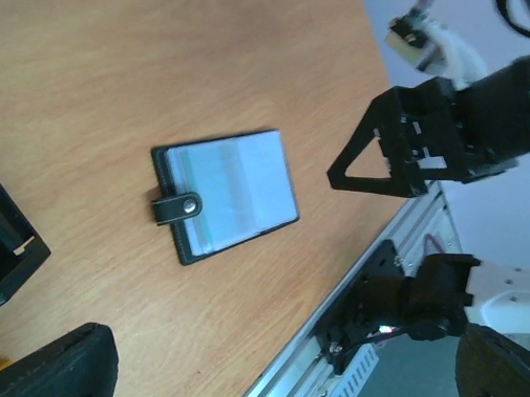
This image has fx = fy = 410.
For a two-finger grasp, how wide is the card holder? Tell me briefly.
I'd say 98 mm.
